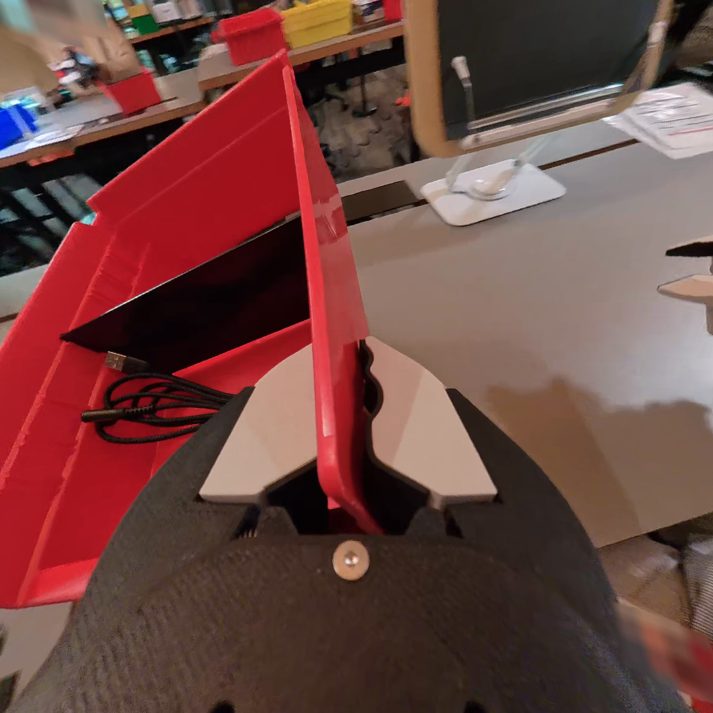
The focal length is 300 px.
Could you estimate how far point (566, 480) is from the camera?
11.52 inches

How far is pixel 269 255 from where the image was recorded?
0.17 m

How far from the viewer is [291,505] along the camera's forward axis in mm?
68

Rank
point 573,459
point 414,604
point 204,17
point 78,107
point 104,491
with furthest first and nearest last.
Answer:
point 204,17 > point 78,107 > point 573,459 > point 104,491 > point 414,604

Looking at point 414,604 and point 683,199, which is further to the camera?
point 683,199

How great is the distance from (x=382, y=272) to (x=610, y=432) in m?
0.37

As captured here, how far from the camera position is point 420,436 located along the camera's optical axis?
0.08 meters

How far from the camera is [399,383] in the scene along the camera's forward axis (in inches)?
3.76

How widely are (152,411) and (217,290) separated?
0.09 meters

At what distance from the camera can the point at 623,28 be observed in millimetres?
386

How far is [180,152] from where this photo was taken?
0.760 ft

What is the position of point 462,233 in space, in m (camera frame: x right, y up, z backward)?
(0.187, 0.217, -0.529)

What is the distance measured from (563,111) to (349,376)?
21.97 inches

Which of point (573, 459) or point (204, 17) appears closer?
point (573, 459)

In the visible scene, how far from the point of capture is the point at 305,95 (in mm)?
1879

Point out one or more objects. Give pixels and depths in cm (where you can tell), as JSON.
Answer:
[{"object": "red bin", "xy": [216, 216], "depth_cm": 26.9}, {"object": "black cable", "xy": [154, 409]}]

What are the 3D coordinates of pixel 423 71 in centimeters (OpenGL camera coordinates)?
(8.7, 37.0, -38.7)

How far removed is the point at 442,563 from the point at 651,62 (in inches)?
26.97
